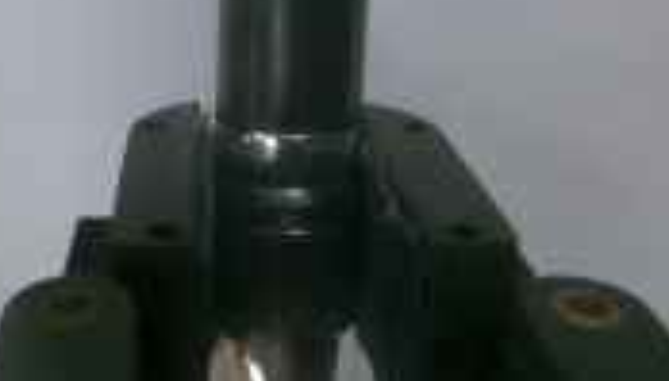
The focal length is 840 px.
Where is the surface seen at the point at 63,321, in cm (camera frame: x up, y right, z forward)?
(-1.0, -2.1, 6.3)

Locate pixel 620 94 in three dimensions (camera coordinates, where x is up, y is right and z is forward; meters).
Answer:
(0.020, 0.057, 0.179)

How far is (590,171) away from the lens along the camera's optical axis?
17.6 cm

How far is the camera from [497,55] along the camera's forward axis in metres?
0.180

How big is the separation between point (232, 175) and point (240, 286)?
0.011 m

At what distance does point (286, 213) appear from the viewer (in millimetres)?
79

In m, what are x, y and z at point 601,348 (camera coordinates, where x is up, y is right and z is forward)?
(-0.012, 0.020, 0.068)

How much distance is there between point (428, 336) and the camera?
7.2 centimetres

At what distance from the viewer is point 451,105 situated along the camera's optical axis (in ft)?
0.585

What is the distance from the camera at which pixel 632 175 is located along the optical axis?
17.5 cm

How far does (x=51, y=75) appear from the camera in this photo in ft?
0.594

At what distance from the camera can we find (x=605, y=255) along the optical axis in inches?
6.78

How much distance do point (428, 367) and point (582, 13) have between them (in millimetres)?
128

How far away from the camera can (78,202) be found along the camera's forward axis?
17.5cm

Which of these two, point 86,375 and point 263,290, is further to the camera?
point 263,290

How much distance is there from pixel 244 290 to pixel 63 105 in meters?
0.113

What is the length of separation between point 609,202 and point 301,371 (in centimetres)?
10.6

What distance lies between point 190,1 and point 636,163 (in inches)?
3.88

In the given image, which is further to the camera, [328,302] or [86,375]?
[328,302]
